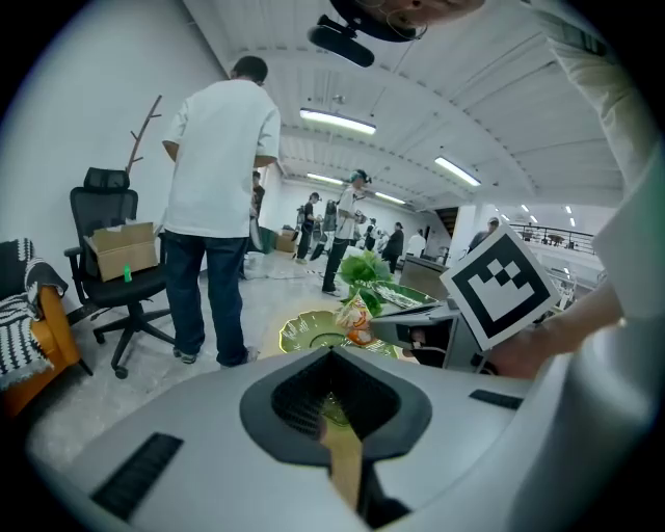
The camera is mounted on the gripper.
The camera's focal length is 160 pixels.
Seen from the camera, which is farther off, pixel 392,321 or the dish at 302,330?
Between pixel 392,321 and the dish at 302,330, the one lying at greater depth is the dish at 302,330.
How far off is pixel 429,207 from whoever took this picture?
From where the picture was taken, pixel 429,207 is about 4.76 meters away.
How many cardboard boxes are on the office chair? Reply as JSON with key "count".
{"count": 1}
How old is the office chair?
I can't tell the chair's age from a photo.
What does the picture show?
A fisheye view from a gripper in a large white room, with people standing about, an office chair holding a cardboard box, and a green dish with a small packet near the gripper.
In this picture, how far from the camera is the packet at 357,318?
In camera coordinates, the packet at 357,318 has a depth of 0.21 meters.
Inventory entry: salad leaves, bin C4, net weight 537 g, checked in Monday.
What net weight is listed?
537 g
